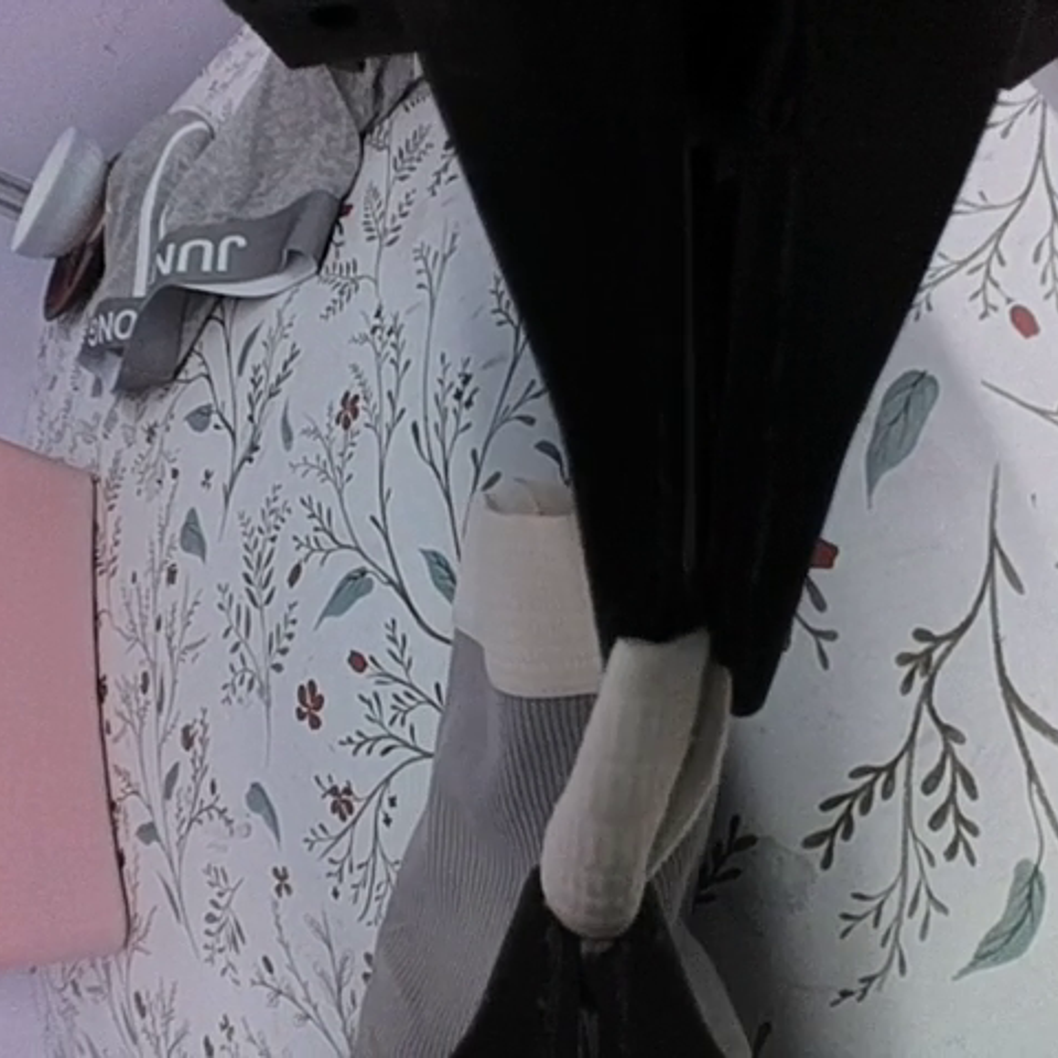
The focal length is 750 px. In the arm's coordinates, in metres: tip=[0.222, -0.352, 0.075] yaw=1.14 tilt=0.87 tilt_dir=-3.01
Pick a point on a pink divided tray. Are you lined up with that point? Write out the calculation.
Pink divided tray: at (16, 854)
Going straight down, the gripper lands at: (765, 826)
Offset right in the image ≈ -0.321 m
Offset up in the image ≈ -0.059 m
Image right, in the arm's axes = (cos(yaw), sin(yaw)) = (cos(1.14), sin(1.14)) = (0.418, 0.909)
Image up, in the arm's axes = (-sin(yaw), cos(yaw)) = (-0.909, 0.418)
Move = offset right × image right + offset up × image up = -0.321 × (0.418, 0.909) + (-0.059) × (-0.909, 0.418) = (-0.081, -0.316) m
Goal = tip + move = (0.222, -0.352) + (-0.081, -0.316) = (0.141, -0.668) m
Distance to move = √((-0.081)² + (-0.316)²) = 0.326 m
Lined up (within 0.02 m)? 0.326 ≥ 0.02, so no
